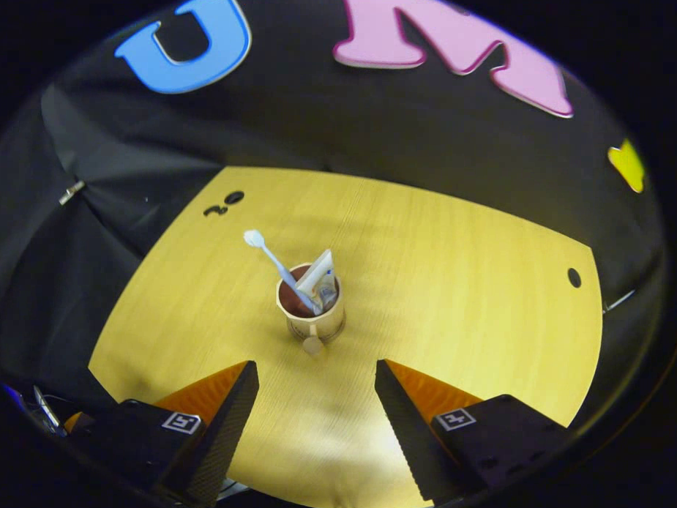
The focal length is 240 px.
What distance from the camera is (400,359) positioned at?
298mm

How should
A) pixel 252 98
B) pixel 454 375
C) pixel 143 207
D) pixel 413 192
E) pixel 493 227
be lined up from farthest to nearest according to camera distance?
pixel 143 207, pixel 413 192, pixel 493 227, pixel 252 98, pixel 454 375

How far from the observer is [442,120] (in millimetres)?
297

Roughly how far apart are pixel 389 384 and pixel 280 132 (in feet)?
1.662

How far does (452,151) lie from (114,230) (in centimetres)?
104.6

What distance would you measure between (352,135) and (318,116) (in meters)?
0.077

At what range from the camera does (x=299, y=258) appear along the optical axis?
414mm

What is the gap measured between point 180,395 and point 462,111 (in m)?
0.475

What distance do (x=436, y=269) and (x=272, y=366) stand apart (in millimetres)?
319

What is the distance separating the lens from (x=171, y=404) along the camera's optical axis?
2.68 inches

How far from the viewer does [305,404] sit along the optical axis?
0.264 metres

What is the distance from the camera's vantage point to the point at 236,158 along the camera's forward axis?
1.754 feet

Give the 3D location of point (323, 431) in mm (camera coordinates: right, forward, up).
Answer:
(-11, 236, -278)

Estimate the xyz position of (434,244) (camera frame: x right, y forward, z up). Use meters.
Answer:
(0.179, 0.412, 0.020)

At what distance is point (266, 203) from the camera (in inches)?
20.15

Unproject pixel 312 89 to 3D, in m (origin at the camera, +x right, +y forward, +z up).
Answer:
(-0.032, 0.295, 0.308)

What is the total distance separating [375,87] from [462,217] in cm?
33.4

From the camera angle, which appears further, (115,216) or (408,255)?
(115,216)

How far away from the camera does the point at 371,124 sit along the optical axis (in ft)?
1.159

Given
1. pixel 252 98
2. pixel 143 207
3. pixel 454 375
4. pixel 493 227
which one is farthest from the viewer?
pixel 143 207

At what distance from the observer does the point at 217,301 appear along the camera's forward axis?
37.0 centimetres

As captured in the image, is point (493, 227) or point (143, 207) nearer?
point (493, 227)

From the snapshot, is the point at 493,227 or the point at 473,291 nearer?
the point at 473,291
